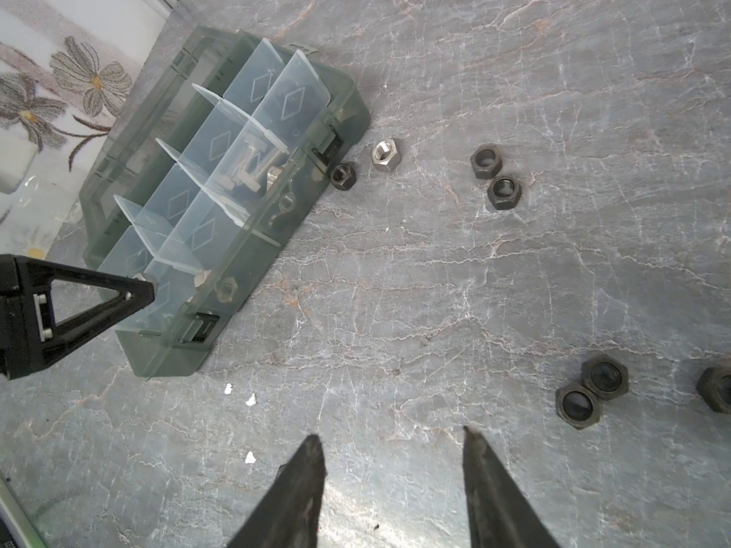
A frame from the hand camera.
From fingertips to the loose nuts at pixel x=729, y=391, what's the distance in cm? Roughly is fine.
Answer: 18 centimeters.
